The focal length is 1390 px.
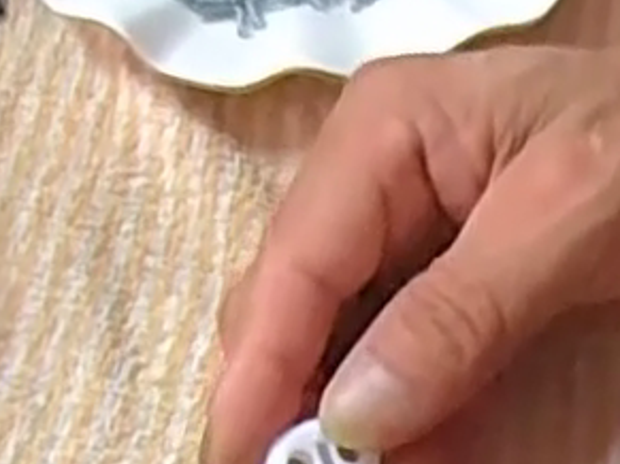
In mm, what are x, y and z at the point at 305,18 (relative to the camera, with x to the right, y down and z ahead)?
(-1, -60, 384)

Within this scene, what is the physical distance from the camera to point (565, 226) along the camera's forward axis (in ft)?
0.841

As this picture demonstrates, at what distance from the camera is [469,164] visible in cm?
27.4

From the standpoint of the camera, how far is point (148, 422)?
1.083 ft

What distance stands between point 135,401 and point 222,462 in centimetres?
7.0

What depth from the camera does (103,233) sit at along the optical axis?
354mm

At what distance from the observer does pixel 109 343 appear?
339mm

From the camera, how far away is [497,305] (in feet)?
0.852

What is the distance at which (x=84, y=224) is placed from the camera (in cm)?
35.4

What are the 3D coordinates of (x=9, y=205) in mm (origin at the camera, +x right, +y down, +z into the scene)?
(-76, -7, 356)

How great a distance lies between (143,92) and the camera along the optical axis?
0.373 metres

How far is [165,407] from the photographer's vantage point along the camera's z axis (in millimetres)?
332

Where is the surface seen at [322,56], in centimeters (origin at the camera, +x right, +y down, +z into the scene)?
(0.3, -4.6, 36.2)
